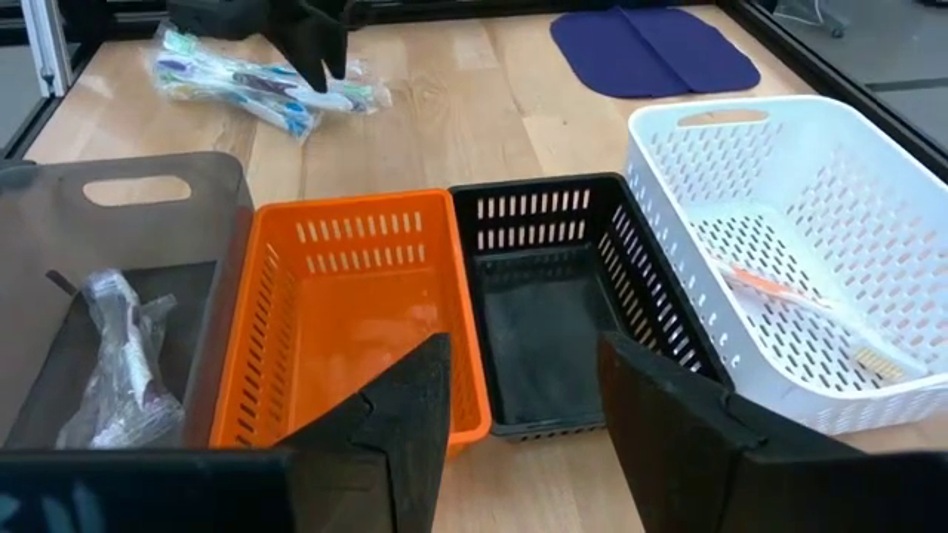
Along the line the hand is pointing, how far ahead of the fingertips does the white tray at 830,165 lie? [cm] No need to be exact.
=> Around 21 cm.
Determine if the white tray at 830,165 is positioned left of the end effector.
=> No.
